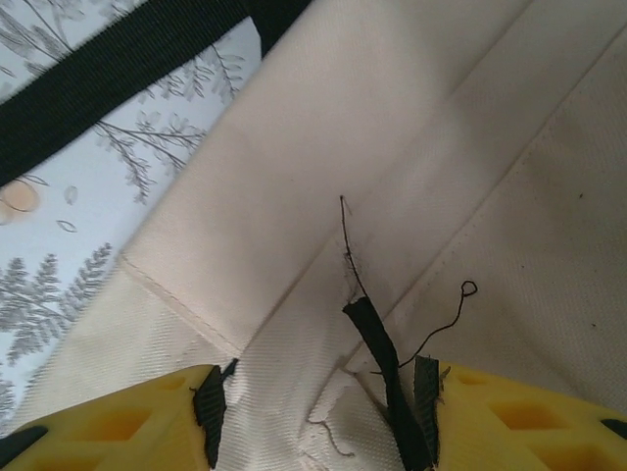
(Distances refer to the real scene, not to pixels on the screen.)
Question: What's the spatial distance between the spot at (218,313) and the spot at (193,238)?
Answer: approximately 2.7 centimeters

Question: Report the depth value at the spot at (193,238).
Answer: approximately 13.1 centimeters

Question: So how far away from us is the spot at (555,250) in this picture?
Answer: approximately 11.7 centimeters

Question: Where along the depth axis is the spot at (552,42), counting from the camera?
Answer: approximately 11.9 centimeters

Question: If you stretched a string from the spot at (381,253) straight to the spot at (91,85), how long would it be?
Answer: approximately 12.4 centimeters

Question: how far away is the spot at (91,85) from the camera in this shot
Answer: approximately 14.3 centimeters

